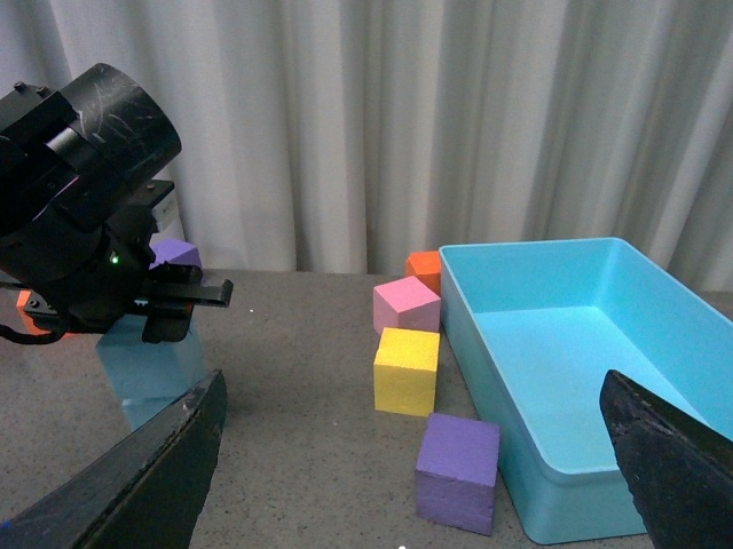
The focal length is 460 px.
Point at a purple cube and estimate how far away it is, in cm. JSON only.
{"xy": [458, 471], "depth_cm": 32.7}
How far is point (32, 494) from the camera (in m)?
0.380
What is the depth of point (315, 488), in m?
0.383
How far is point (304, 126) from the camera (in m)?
0.624
